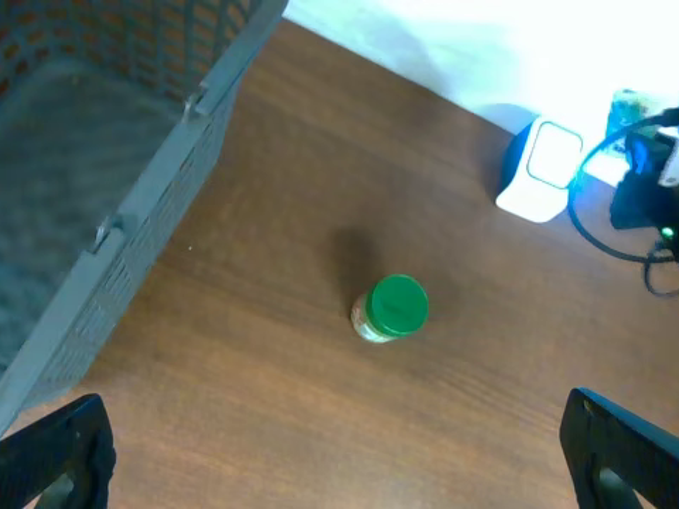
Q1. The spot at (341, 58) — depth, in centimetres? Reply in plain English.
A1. The camera sees the spot at (341, 58) at a depth of 70 centimetres.

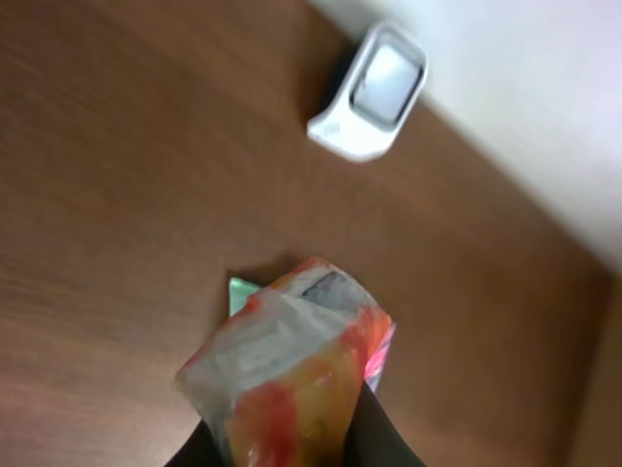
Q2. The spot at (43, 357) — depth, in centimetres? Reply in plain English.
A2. The camera sees the spot at (43, 357) at a depth of 36 centimetres.

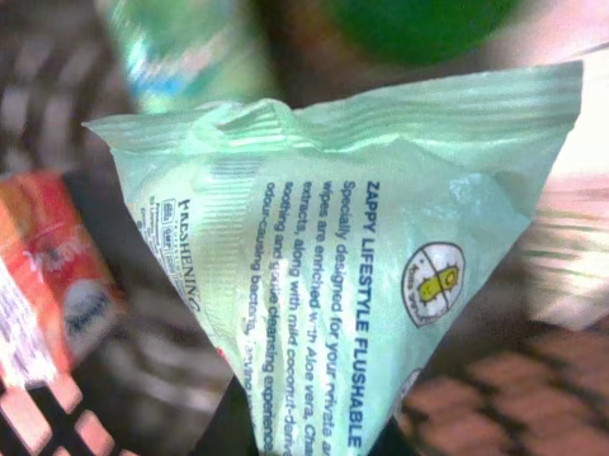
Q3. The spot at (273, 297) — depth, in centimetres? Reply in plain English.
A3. The camera sees the spot at (273, 297) at a depth of 8 centimetres.

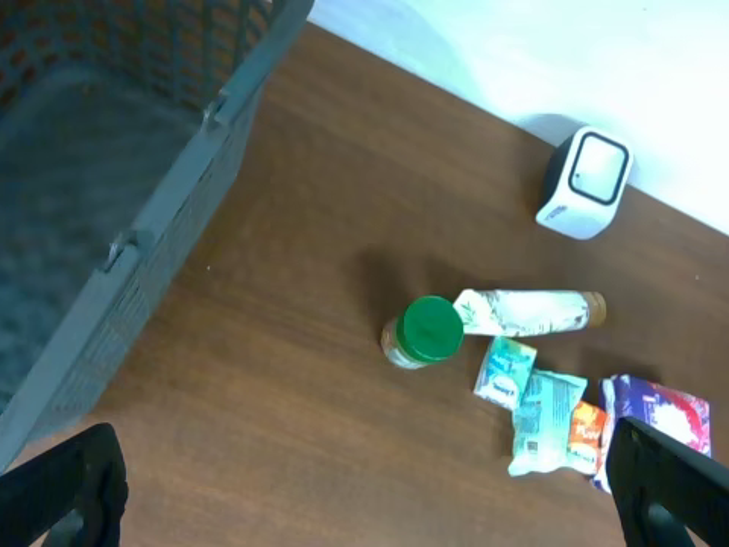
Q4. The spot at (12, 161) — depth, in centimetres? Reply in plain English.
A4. The camera sees the spot at (12, 161) at a depth of 50 centimetres.

